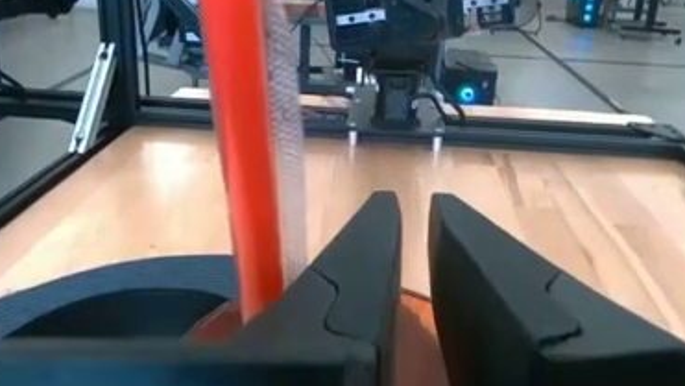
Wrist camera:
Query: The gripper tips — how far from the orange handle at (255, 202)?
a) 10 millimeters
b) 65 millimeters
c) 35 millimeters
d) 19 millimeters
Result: c
